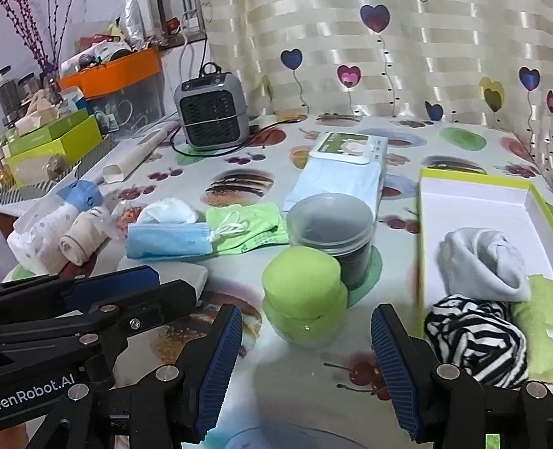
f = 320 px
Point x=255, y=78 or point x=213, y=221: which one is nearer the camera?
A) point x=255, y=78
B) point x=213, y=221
B) point x=213, y=221
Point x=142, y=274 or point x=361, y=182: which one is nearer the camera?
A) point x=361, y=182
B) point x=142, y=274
B) point x=142, y=274
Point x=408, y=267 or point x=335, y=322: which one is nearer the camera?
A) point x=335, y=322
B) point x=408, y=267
A) point x=335, y=322
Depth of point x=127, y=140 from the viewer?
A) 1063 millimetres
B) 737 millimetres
B) 737 millimetres
